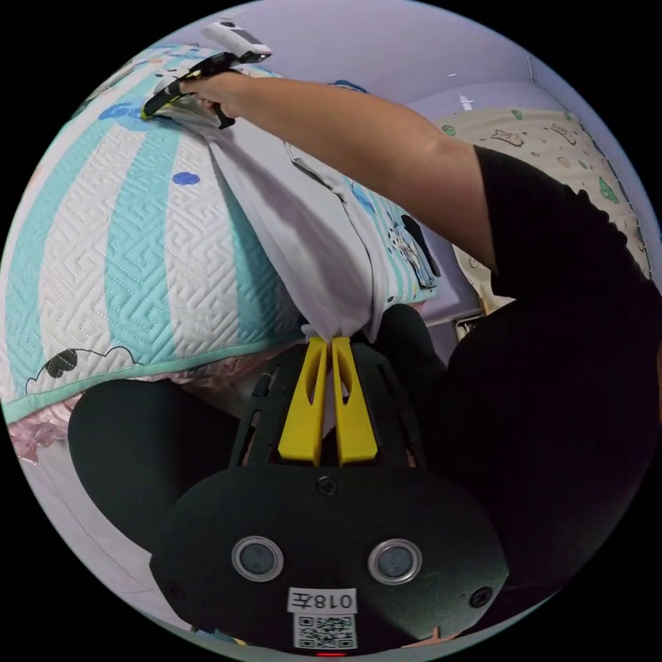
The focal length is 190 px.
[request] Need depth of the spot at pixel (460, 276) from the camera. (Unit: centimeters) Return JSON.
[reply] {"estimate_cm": 115.0}
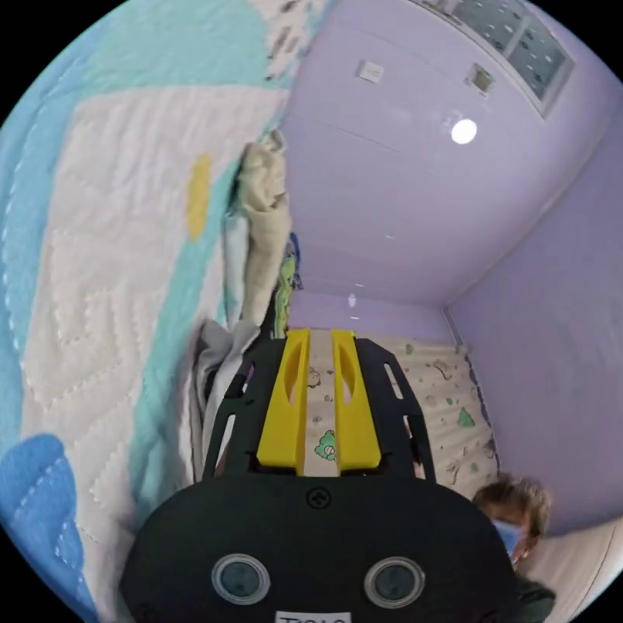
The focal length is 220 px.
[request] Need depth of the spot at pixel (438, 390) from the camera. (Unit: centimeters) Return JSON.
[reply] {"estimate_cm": 173.7}
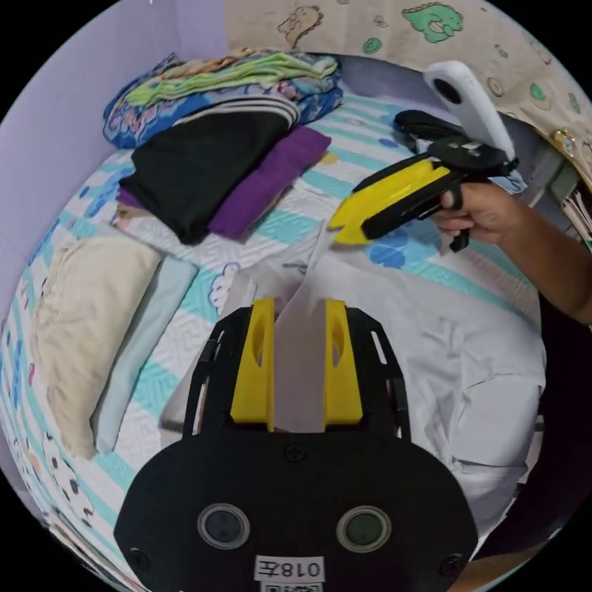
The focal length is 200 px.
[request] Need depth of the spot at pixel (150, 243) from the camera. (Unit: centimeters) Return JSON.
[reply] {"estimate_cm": 30.2}
